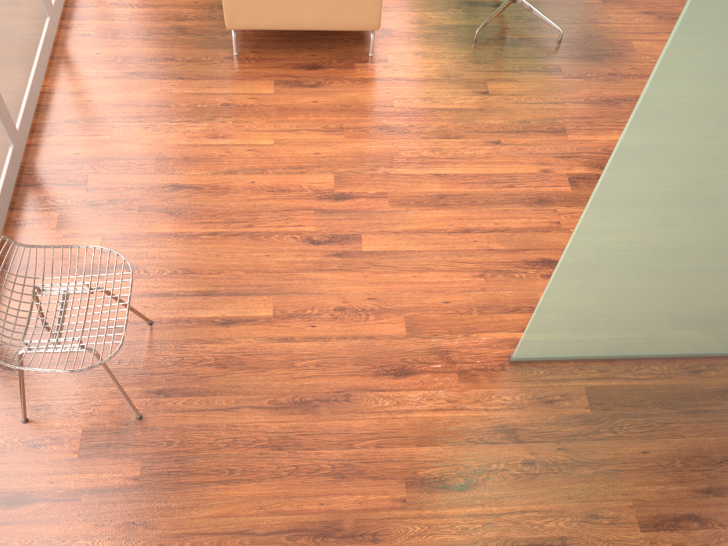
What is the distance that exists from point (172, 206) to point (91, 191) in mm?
413

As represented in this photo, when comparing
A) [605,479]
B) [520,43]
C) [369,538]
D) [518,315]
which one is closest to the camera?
[369,538]

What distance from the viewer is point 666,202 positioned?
86.6 inches

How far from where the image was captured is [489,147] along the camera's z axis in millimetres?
3763

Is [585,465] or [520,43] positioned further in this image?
[520,43]

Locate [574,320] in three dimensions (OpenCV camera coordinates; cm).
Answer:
(83, 19, 273)

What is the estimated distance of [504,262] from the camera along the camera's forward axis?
130 inches

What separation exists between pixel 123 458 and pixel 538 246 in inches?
83.0

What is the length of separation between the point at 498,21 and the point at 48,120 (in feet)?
8.86

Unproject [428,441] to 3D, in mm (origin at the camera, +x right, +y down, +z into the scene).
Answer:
(258, 674, 2720)

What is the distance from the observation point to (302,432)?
2.71 meters

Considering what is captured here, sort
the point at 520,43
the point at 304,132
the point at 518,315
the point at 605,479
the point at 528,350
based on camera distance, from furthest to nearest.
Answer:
the point at 520,43 > the point at 304,132 > the point at 518,315 > the point at 528,350 > the point at 605,479

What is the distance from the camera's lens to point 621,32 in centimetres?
446

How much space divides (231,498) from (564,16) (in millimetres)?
3608

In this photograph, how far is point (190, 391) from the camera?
278cm

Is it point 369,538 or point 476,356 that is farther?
point 476,356

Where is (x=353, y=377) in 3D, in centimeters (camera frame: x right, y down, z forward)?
(-4, 44, 287)

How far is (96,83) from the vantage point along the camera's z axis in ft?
12.7

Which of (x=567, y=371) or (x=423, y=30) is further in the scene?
(x=423, y=30)

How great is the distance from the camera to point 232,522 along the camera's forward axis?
2473 mm

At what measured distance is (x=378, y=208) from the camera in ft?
11.3

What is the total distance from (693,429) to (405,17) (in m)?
2.93

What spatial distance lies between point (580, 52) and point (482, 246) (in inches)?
66.6
